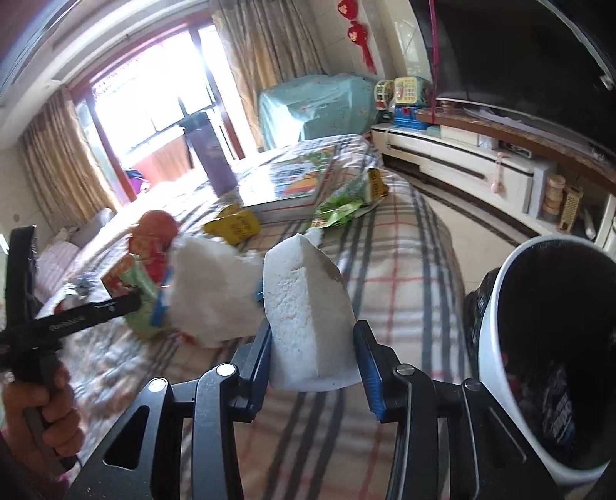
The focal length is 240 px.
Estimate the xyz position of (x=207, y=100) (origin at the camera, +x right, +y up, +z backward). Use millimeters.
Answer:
(-1641, 2555, -2776)

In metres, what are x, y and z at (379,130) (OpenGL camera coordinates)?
(0.445, 0.903, -1.369)

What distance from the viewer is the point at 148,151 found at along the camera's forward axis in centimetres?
276.0

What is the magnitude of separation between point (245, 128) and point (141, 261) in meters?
2.34

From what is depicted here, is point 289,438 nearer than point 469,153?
Yes

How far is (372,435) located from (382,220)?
0.20 metres

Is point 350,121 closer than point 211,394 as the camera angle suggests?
No

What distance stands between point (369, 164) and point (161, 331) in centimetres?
39.1

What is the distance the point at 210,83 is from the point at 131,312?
2.59 metres

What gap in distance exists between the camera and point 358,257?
0.21m

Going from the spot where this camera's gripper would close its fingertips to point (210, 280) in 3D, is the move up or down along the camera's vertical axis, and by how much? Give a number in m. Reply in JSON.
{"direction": "up", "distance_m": 0.025}

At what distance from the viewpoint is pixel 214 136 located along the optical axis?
415mm

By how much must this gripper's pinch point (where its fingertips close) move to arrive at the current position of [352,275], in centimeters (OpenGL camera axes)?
(3.1, 2.7, -6.6)

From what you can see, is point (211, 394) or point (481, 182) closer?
point (211, 394)

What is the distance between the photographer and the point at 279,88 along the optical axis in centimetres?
172.0

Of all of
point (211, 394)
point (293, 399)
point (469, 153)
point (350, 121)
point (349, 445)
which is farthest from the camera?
point (350, 121)

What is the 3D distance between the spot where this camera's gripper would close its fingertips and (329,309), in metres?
0.03

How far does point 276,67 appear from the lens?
1753 millimetres

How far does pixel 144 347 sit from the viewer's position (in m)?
0.20

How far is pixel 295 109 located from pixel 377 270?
1.75 m

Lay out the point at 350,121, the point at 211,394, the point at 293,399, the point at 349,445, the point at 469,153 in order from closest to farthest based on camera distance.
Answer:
the point at 211,394 < the point at 349,445 < the point at 293,399 < the point at 469,153 < the point at 350,121

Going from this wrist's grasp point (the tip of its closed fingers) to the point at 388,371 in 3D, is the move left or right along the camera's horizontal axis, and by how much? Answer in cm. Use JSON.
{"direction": "right", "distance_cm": 2.6}

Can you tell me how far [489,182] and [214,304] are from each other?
1.14 m

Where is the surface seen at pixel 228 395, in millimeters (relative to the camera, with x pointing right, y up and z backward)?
(-28, -44, -68)

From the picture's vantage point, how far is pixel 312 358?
9.2 centimetres

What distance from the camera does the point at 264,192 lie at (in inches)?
13.25

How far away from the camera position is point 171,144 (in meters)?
2.83
